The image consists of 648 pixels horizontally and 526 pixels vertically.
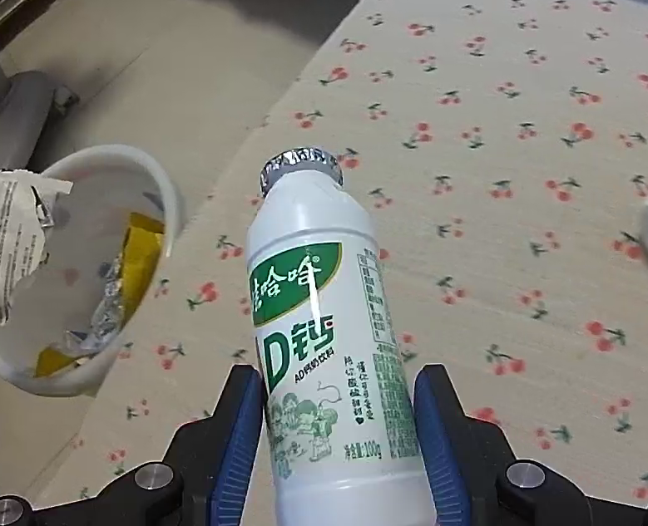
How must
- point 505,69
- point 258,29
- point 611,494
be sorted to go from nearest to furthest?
point 611,494
point 505,69
point 258,29

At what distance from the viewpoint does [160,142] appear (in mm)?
817

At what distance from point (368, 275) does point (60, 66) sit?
127.7 centimetres

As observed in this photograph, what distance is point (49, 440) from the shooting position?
62.6 cm

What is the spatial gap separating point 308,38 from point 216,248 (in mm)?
667

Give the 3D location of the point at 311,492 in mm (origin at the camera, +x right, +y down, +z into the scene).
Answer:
(-3, 48, 100)

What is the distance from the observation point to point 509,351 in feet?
0.675

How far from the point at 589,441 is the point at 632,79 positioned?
203 millimetres

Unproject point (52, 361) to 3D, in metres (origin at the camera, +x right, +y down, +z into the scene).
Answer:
(-0.171, 0.063, 0.287)

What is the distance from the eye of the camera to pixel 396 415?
0.109 metres

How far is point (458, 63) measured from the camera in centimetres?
28.5

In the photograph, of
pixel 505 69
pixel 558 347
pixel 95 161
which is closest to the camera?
pixel 558 347

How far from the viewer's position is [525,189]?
9.29 inches

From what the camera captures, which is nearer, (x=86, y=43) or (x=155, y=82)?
(x=155, y=82)

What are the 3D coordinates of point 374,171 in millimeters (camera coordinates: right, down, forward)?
(27, -48, 267)

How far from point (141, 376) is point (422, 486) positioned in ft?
0.626

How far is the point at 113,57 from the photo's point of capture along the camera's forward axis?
1.014 m

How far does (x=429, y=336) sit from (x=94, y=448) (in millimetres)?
183

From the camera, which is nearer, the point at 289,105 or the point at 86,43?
the point at 289,105

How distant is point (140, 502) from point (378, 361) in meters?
0.062

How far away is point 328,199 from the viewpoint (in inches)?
5.24

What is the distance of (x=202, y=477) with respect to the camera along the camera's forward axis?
78mm

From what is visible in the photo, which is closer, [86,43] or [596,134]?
[596,134]
